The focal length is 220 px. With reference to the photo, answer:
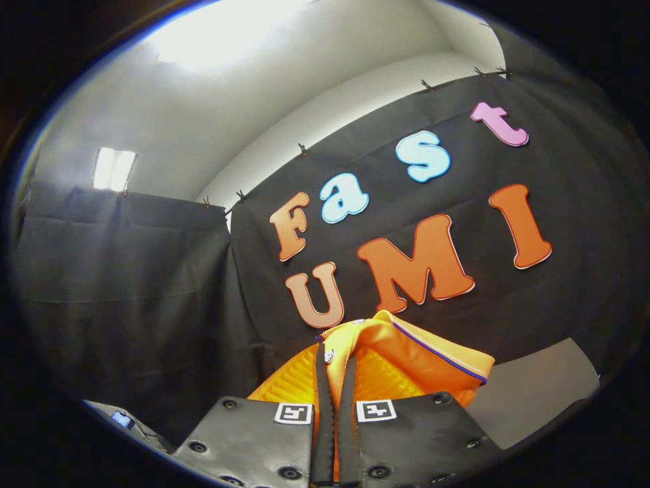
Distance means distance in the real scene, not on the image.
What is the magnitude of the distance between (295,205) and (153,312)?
98.3cm

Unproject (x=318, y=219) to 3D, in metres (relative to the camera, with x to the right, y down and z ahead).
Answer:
(-0.032, -0.135, 1.079)

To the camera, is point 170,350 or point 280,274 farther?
point 280,274

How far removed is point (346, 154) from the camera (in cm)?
109.7

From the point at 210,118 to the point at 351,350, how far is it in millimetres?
3053

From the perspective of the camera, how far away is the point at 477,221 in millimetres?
645

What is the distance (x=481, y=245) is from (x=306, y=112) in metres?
2.719

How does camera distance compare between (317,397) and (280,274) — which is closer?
(317,397)

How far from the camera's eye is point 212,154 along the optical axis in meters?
2.661

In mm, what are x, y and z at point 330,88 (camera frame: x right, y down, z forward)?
(32, -2427, 2299)

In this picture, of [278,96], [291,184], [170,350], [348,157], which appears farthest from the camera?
[278,96]

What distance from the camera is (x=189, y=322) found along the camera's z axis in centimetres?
86.8

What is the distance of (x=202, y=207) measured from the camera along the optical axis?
4.479 feet

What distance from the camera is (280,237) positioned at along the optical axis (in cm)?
120.3

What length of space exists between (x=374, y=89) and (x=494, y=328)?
2.696 meters

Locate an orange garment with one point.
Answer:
[417,356]

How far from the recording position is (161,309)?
788 millimetres

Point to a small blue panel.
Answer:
(122,419)

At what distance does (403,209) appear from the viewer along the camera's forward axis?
827 mm
